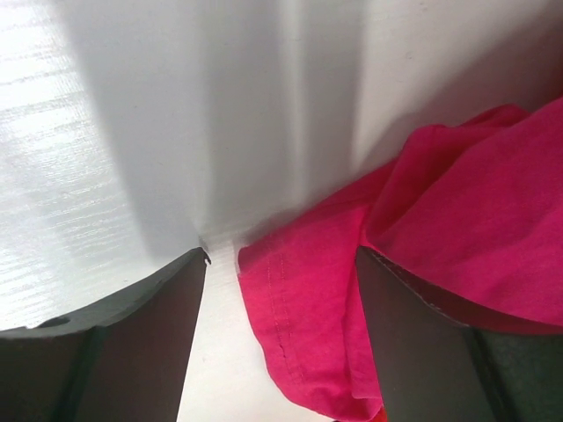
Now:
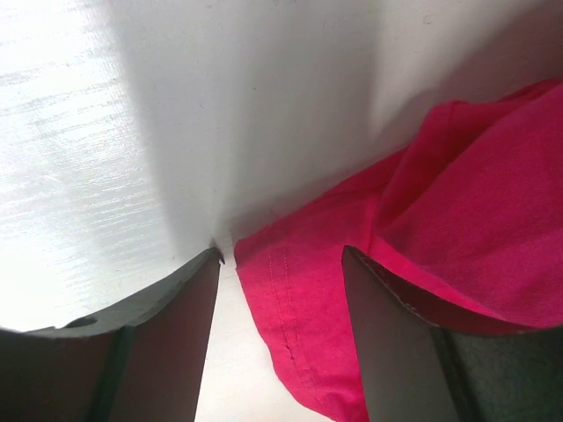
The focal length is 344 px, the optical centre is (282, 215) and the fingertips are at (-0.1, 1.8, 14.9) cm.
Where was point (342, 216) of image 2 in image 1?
[333, 225]
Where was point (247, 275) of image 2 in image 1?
[247, 281]
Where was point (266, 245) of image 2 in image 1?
[266, 253]
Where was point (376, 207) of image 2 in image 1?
[366, 218]
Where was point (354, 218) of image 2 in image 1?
[344, 227]
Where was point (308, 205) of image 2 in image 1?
[303, 215]
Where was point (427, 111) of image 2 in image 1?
[408, 132]
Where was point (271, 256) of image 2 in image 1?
[270, 262]
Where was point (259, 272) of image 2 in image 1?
[258, 277]
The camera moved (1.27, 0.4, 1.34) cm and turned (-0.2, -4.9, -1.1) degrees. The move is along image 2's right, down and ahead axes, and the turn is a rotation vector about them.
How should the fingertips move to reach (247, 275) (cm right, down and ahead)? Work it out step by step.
In image 1: (247, 281)
Lens distortion: small
With the camera's turn undone = (247, 281) rotated by (0.2, 4.9, 1.1) degrees = (275, 279)
Parallax in x = 275 - 247 = 28 px
Pixels from centre = 275 - 282 = -7 px
Depth = (focal length · move right - pixels from centre · move ahead) / parallax = (344 · 1.27 - (-7) · 1.34) / 28 = (436.88 - (-9.38)) / 28 = 446.26 / 28 = 15.9 cm
Right of the camera = (x - centre x) · depth / focal length = (247 - 282) · 15.9 / 344 = -1.6 cm
Down from the camera = (y - centre y) · depth / focal length = (275 - 215) · 15.9 / 344 = 2.8 cm
From the fingertips = (right, down, depth) - fingertips = (-1.6, 2.8, 15.9) - (-0.1, 1.8, 14.9) = (-1.5, 1.0, 1.0) cm
Between the fingers? maybe
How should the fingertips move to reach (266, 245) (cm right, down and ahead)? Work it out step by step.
In image 1: (266, 253)
Lens distortion: small
With the camera's turn undone = (266, 253) rotated by (0.2, 4.9, 1.1) degrees = (295, 252)
Parallax in x = 295 - 266 = 29 px
Pixels from centre = 295 - 282 = 13 px
Depth = (focal length · move right - pixels from centre · move ahead) / parallax = (344 · 1.27 - 13 · 1.34) / 29 = (436.88 - 17.42) / 29 = 419.46 / 29 = 14.5 cm
Right of the camera = (x - centre x) · depth / focal length = (266 - 282) · 14.5 / 344 = -0.7 cm
Down from the camera = (y - centre y) · depth / focal length = (245 - 215) · 14.5 / 344 = 1.3 cm
From the fingertips = (right, down, depth) - fingertips = (-0.7, 1.3, 14.5) - (-0.1, 1.8, 14.9) = (-0.6, -0.5, -0.4) cm
Between the fingers? yes
